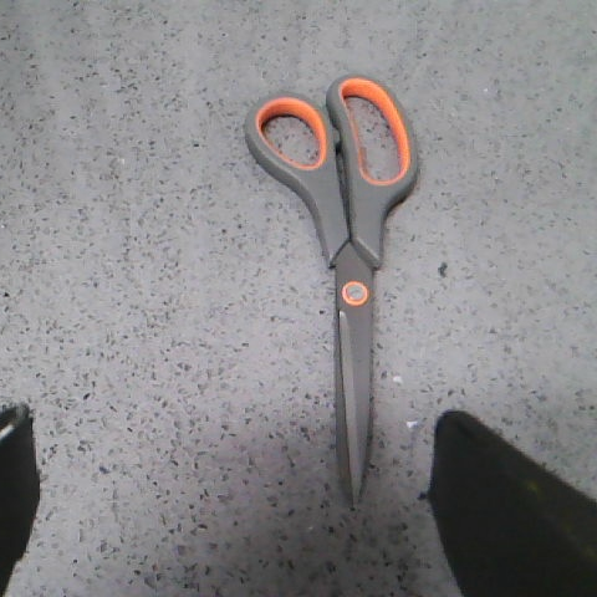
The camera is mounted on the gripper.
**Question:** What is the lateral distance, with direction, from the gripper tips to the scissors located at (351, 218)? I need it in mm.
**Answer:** Around 49 millimeters to the right.

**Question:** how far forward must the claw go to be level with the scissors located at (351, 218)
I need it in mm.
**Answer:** About 162 millimeters, forward only.

